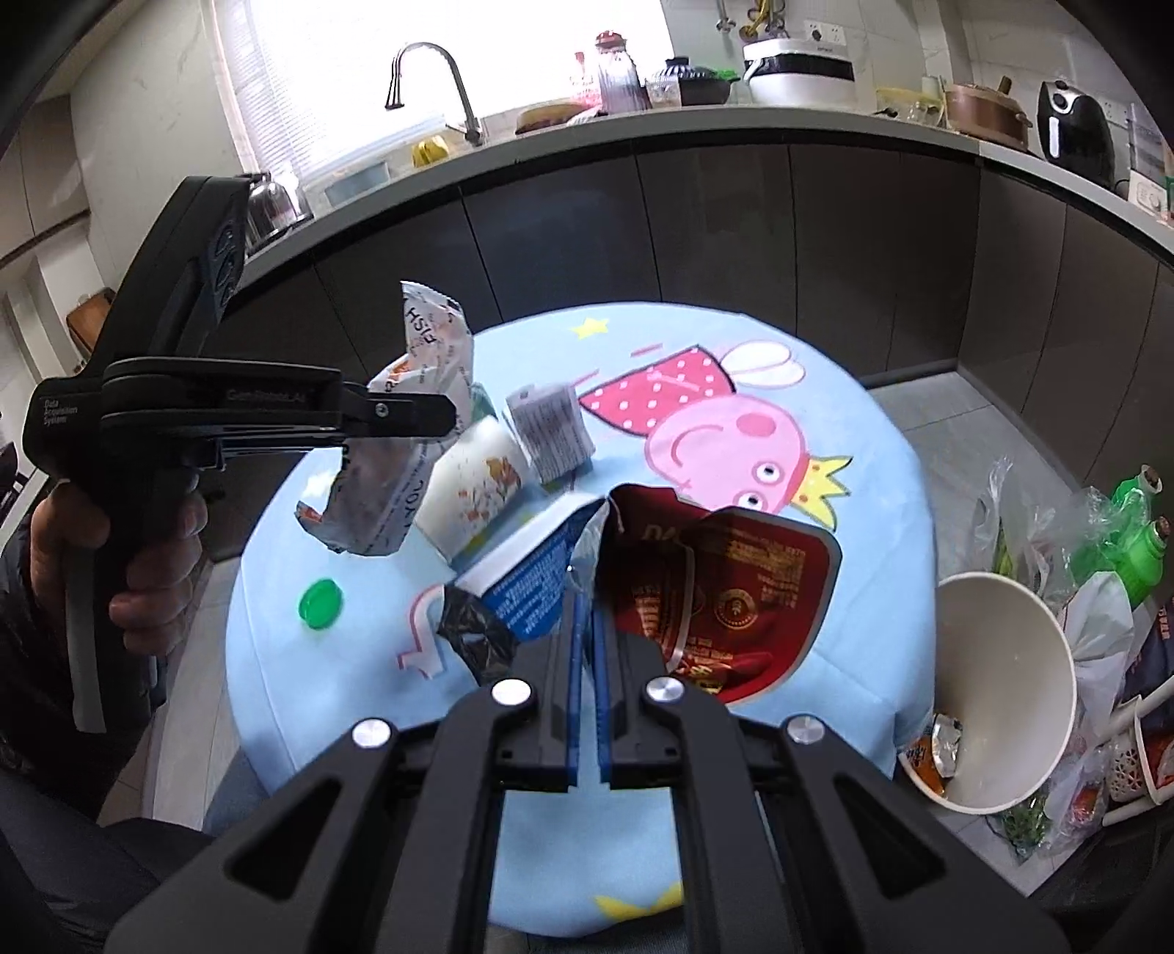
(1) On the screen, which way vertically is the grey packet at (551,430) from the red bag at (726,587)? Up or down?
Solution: Up
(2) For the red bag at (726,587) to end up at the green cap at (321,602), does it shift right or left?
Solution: Left
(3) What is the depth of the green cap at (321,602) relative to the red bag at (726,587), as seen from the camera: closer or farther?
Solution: Farther
